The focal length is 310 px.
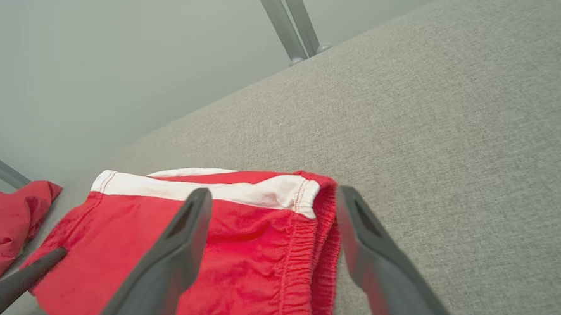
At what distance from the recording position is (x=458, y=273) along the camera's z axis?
0.175 m

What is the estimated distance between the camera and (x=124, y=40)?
691mm

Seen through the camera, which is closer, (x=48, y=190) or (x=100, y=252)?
(x=100, y=252)

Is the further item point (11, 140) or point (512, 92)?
point (11, 140)

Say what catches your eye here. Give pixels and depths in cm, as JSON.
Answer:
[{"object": "waistband", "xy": [300, 274], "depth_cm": 18.1}]

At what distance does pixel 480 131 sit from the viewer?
0.226m

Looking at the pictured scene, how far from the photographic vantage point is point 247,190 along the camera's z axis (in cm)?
23.0

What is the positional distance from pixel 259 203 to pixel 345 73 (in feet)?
0.657

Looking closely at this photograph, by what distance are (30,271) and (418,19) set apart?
49.6 centimetres

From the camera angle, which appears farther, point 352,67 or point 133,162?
point 133,162

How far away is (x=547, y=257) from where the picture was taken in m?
0.163

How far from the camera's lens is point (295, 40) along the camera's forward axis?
70.5 centimetres

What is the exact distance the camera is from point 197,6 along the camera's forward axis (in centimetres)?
64.8

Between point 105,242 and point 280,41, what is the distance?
0.558m

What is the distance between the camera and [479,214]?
0.190 meters

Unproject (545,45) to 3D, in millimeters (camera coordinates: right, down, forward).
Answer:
(208, -88, 253)

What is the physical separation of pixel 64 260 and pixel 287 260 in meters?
0.260

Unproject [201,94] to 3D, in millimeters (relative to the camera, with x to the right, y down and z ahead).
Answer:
(-200, -160, 789)
